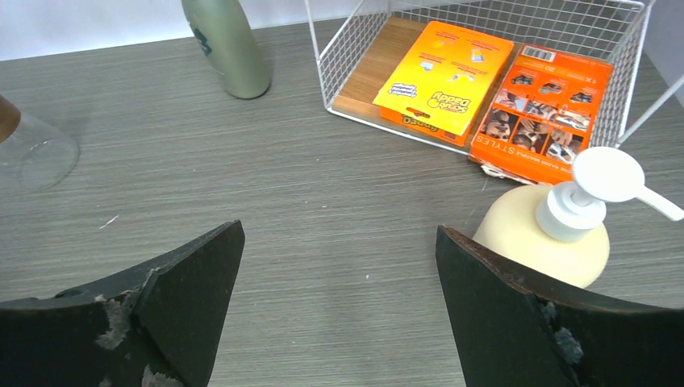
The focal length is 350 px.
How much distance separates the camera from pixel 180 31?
571 millimetres

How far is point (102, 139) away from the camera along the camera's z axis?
1.559 ft

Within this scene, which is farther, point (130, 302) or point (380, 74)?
point (380, 74)

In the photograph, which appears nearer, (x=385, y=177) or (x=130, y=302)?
(x=130, y=302)

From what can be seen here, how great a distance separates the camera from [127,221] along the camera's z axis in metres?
0.406

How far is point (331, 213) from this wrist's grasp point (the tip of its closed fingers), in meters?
0.233

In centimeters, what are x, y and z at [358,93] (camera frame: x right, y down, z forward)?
(1.9, -13.0, 44.6)

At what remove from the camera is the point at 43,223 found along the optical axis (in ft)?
1.369

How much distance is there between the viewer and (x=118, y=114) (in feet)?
1.626

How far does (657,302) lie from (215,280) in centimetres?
37.6

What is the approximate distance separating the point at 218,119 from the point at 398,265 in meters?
0.306

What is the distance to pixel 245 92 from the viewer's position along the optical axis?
465mm

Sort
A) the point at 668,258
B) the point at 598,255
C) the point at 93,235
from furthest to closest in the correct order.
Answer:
the point at 93,235 > the point at 668,258 > the point at 598,255

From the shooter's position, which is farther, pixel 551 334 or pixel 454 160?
pixel 454 160

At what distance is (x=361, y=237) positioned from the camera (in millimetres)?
364

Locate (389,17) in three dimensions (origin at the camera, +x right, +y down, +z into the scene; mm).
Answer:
(68, -263, 514)

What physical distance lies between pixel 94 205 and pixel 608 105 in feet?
1.947

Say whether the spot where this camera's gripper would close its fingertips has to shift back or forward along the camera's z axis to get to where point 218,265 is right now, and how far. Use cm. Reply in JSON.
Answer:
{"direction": "back", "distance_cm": 2.5}

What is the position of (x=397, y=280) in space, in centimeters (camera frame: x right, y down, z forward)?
(5.2, 8.4, 33.8)

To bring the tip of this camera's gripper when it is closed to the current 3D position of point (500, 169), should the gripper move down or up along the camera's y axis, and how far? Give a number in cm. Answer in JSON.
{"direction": "up", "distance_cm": 4.3}

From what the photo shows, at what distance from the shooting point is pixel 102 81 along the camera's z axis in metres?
0.536

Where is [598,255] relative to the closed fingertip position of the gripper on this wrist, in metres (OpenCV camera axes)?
(0.161, 0.021, 0.064)

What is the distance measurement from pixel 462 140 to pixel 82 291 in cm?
36.4

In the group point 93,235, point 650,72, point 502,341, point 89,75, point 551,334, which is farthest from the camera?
point 89,75

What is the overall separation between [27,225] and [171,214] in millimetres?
184

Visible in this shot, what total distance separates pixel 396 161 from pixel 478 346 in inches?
12.34

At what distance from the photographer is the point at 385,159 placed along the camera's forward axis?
40.8 cm
